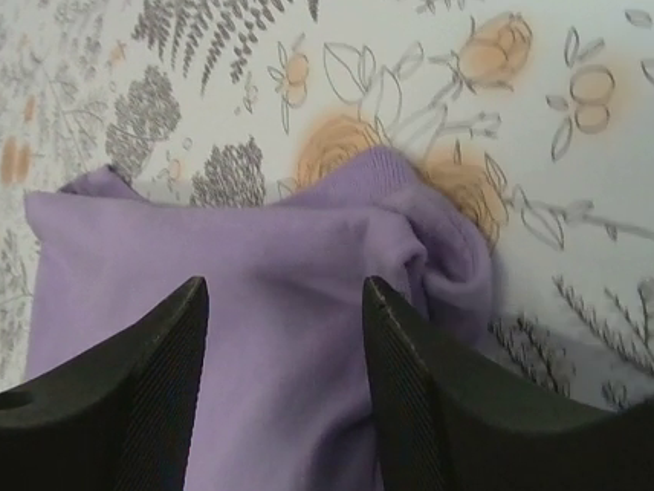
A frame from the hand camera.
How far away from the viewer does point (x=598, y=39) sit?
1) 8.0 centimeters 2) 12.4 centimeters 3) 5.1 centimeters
2
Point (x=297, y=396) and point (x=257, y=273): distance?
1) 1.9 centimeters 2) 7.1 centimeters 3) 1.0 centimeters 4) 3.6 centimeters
4
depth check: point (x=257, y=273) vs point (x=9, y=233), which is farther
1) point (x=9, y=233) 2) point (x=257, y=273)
1
